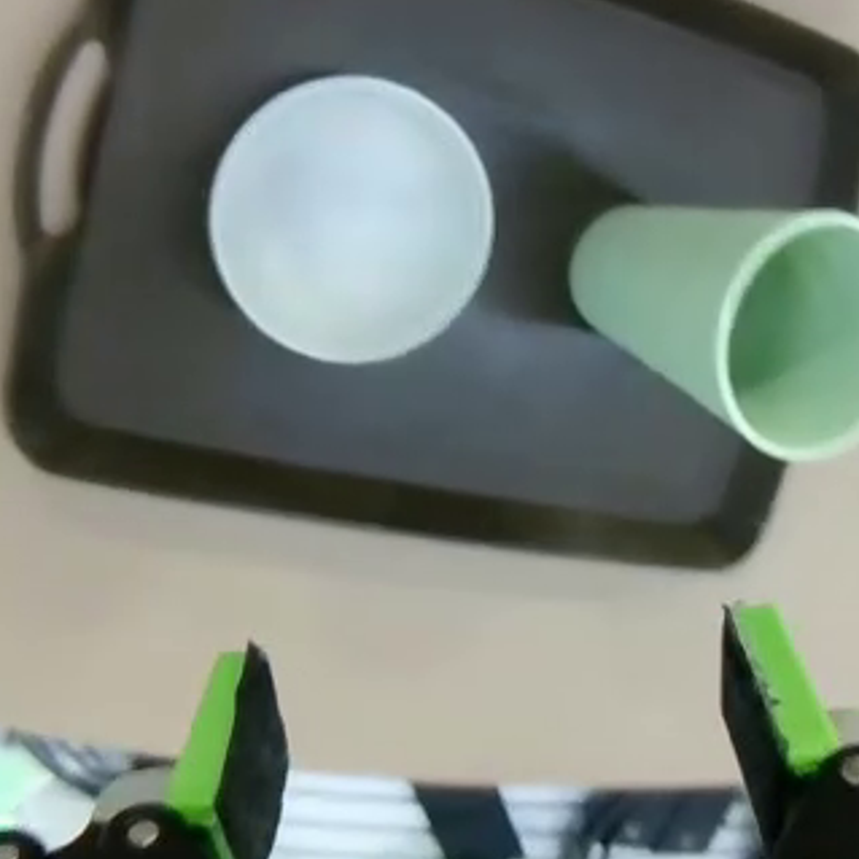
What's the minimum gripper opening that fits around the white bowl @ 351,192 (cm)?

12.6cm

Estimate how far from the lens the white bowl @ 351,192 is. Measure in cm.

44.0cm

